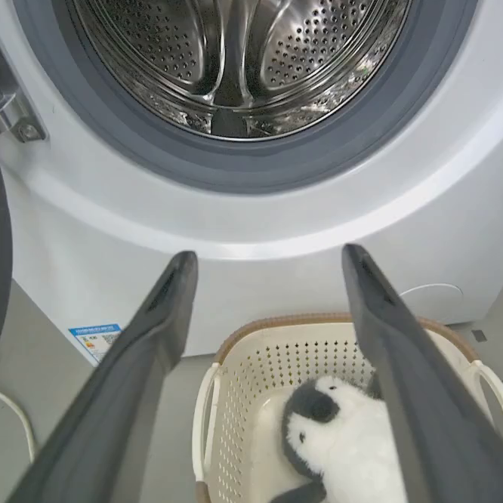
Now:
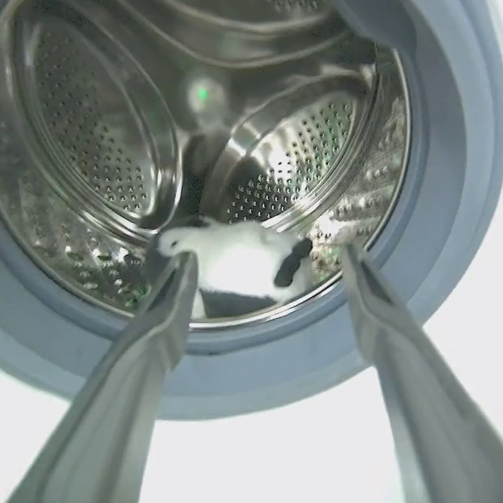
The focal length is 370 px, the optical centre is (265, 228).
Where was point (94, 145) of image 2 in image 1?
[144, 16]
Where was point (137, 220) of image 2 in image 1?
[190, 87]
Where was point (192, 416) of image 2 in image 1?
[253, 193]
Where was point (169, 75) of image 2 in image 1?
out of view
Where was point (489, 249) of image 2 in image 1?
[484, 16]
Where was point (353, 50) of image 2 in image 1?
out of view
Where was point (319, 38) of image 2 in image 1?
out of view
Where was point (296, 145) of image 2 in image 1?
out of view
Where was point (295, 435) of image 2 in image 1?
[333, 210]
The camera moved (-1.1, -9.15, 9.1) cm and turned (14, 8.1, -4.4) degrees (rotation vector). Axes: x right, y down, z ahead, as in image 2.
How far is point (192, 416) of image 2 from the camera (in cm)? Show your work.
Match in image 1: (253, 193)
Lens distortion: small
With the camera's turn undone = (253, 193) rotated by (-14, -8.1, 4.4) degrees = (199, 281)
Shift in y = 281 - 416 = -135 px
Pixels from centre = 281 - 228 = 53 px
Depth = (focal length * move down - pixels from centre * move ahead) / shift = (370 * (-9.15) - 53 * 9.1) / (-135) = (-3385.5 - 482.3) / (-135) = -3867.8 / (-135) = 28.7 cm
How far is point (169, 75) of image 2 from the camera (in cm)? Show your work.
Match in image 1: out of view, so can't triangulate
Depth ≈ 50.1 cm
